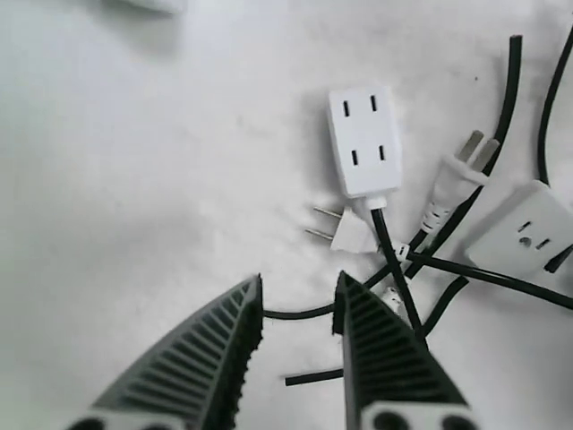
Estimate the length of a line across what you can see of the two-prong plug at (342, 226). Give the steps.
Real size ≈ 1.9 cm
Edges: (342, 212), (342, 250)
Size in pixels = 250 − 212 = 38 px
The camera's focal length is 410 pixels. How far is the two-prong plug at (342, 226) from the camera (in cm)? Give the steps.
Depth = focal length × real size / size in pixels = 410 × 1.9 / 38 = 20.5 cm
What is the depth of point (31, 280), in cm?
21.9
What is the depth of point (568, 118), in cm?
17.5
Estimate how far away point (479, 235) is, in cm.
19.3
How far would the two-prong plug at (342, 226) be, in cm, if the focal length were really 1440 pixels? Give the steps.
Depth = focal length × real size / size in pixels = 1440 × 1.9 / 38 = 72.0 cm
